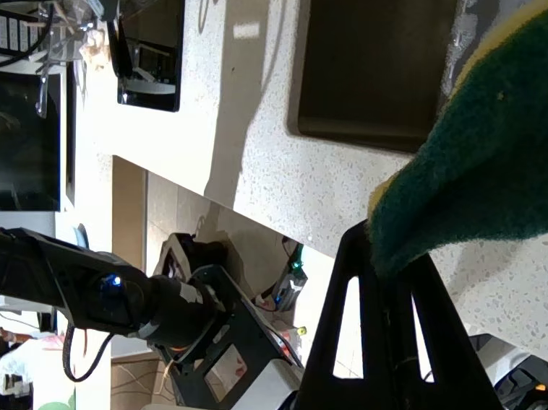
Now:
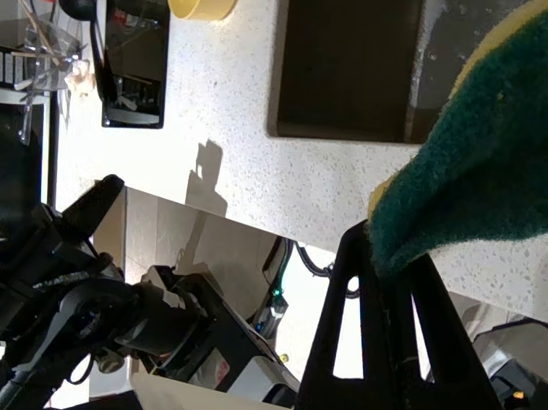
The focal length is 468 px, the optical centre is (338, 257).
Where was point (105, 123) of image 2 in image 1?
[121, 98]
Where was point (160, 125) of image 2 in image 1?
[176, 106]
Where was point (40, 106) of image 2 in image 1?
[56, 76]
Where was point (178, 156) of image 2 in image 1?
[195, 143]
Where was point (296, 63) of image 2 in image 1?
[320, 52]
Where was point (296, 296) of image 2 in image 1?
[314, 272]
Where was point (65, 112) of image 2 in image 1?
[81, 84]
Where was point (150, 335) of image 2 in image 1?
[166, 329]
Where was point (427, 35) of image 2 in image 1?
[465, 17]
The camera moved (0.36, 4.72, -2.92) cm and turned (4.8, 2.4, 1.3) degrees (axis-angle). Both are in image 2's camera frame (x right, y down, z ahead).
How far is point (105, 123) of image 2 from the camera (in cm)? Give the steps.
Match in image 1: (121, 98)
Lens distortion: small
With the camera's turn undone = (121, 98) rotated by (-4.8, -2.4, -1.3) degrees = (99, 143)
Shift in y = 143 - 123 = 20 px
Pixels from centre = 143 - 257 = -114 px
Depth = (focal length × move down - pixels from centre × move ahead) / shift = (468 × 4.72 - (-114) × (-2.92)) / 20 = (2208.96 - 332.88) / 20 = 1876.08 / 20 = 93.8 cm
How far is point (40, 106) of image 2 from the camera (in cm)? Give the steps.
Match in image 1: (56, 76)
Lens distortion: small
With the camera's turn undone = (56, 76) rotated by (-4.8, -2.4, -1.3) degrees = (33, 122)
Shift in y = 122 - 106 = 16 px
Pixels from centre = 122 - 257 = -135 px
Depth = (focal length × move down - pixels from centre × move ahead) / shift = (468 × 4.72 - (-135) × (-2.92)) / 16 = (2208.96 - 394.2) / 16 = 1814.76 / 16 = 113.4 cm
